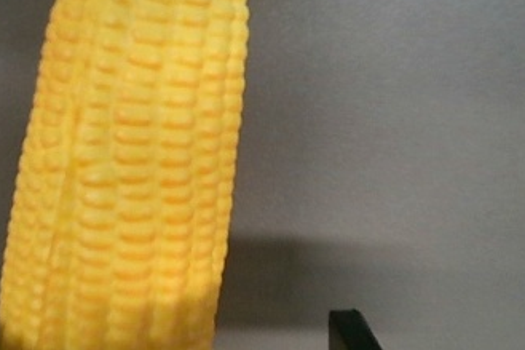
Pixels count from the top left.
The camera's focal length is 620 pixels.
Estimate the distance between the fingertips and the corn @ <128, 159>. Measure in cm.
6.8 cm away.
